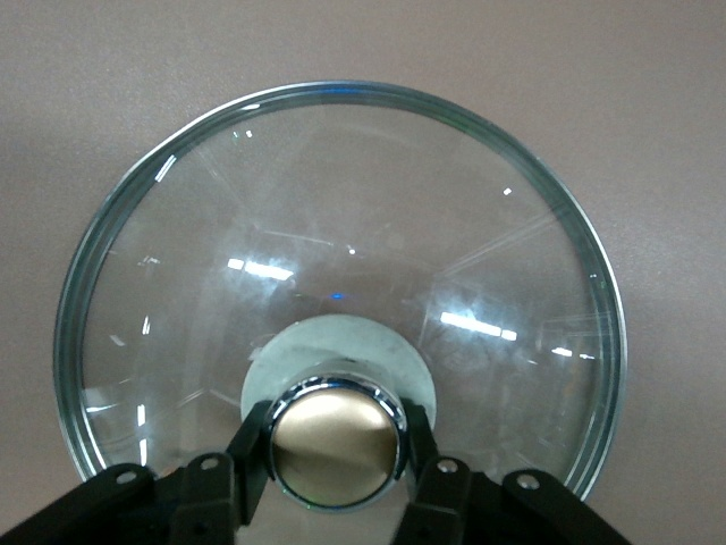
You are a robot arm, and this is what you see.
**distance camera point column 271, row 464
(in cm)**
Depth: 13.2cm.

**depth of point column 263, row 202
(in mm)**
Around 186mm.

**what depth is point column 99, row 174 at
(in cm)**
It's 18.3cm away.

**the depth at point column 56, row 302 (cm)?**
Maybe 18.9cm.

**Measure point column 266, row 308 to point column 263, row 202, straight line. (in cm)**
It's about 4.5cm.

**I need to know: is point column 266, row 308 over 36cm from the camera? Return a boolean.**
false

